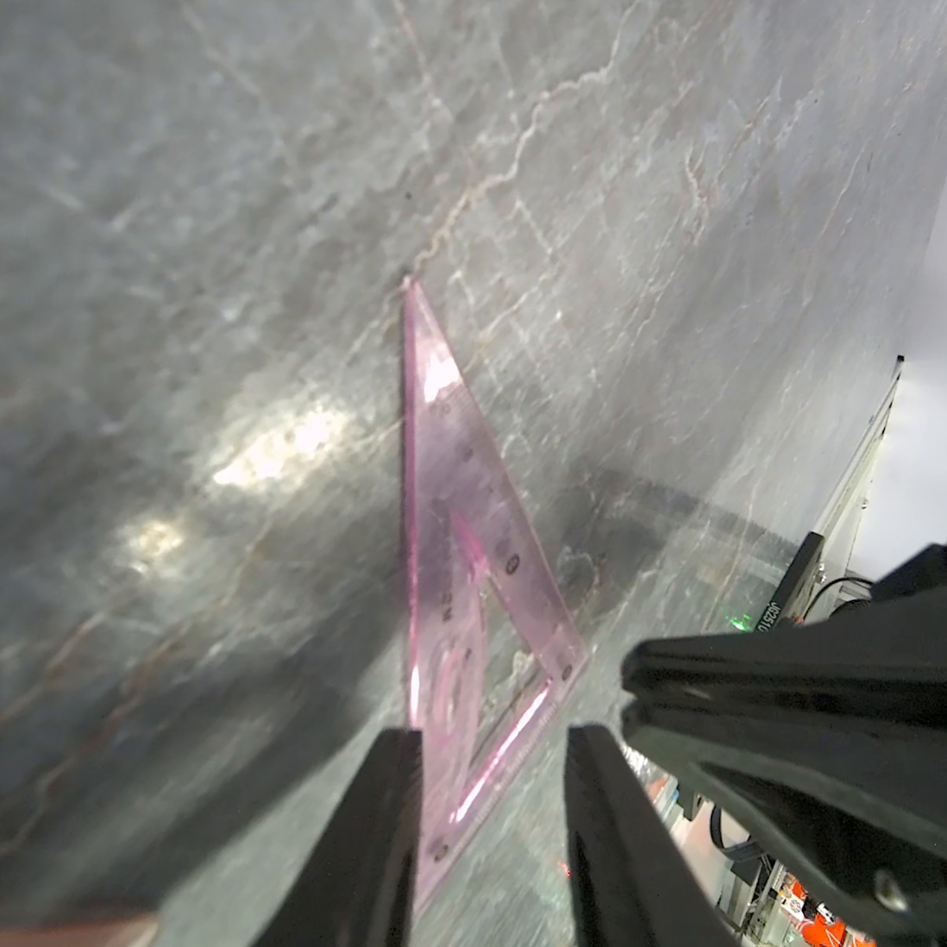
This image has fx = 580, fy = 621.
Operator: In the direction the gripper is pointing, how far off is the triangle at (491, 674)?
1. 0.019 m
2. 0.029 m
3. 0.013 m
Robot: 2. 0.029 m
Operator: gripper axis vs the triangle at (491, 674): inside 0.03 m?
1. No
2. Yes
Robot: 2. Yes
